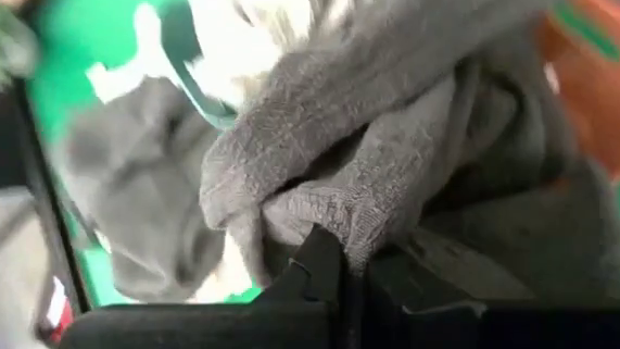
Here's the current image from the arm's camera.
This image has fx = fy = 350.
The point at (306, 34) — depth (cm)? Maybe 29.4 cm.
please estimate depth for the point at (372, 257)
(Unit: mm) 78 mm, roughly.
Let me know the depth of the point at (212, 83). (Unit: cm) 35.5 cm or so.
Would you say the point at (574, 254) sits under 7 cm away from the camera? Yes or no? no
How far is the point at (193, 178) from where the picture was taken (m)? Around 0.432 m.
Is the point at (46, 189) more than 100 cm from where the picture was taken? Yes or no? no
